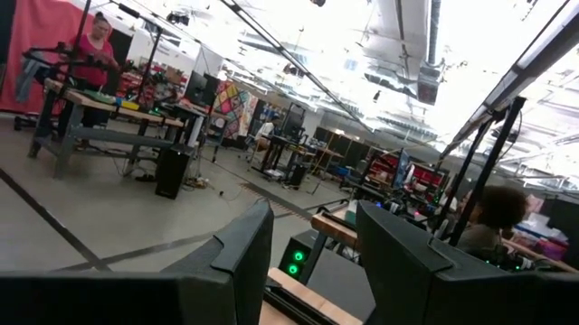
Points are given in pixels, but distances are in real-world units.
range the point at column 101, row 87 to the point at column 406, row 269	3.97 metres
range the point at column 156, row 172 to the point at column 397, row 237	4.02 metres
range the point at column 132, row 175 to the point at column 192, row 91	1.57 metres
closer: the point at column 406, row 269 or the point at column 156, row 172	the point at column 406, row 269
depth to the point at column 33, row 202	2.38 metres
the point at column 192, row 91 depth from viewpoint	4.53 metres
